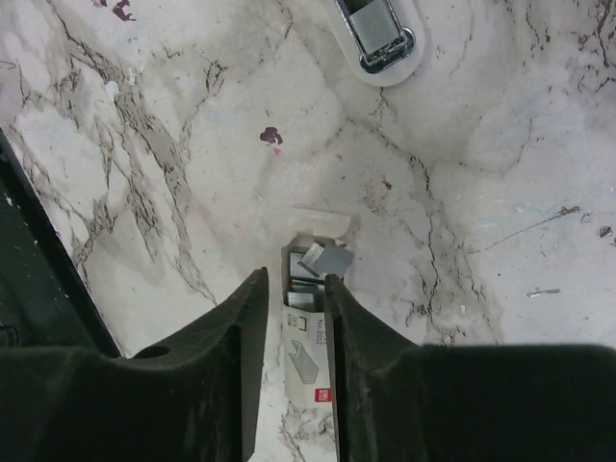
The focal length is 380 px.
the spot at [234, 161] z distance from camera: 7 in
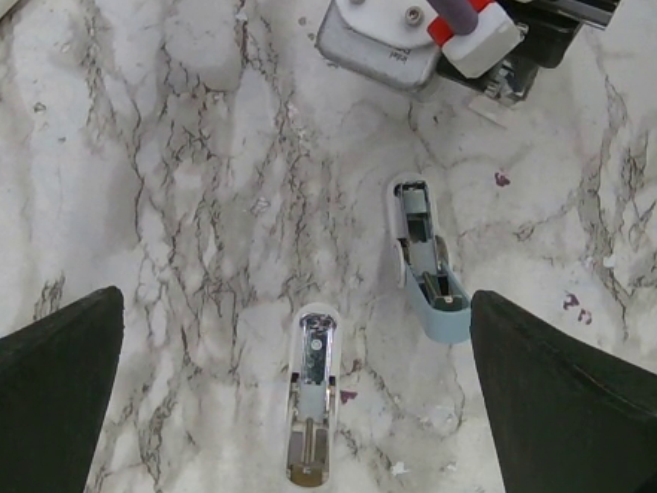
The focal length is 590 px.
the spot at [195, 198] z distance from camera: 13 in
